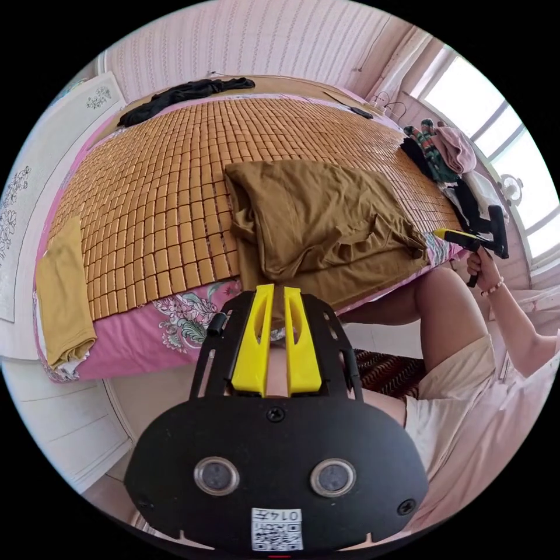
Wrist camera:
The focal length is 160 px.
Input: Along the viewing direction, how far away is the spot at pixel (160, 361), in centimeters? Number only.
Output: 22.0
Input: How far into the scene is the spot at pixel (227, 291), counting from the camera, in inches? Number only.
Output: 10.0
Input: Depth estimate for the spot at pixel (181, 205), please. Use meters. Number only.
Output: 0.268
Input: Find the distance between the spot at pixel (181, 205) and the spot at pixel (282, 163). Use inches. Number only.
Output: 8.9
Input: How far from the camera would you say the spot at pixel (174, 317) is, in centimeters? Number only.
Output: 23.1
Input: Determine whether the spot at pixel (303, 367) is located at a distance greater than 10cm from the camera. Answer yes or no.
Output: No
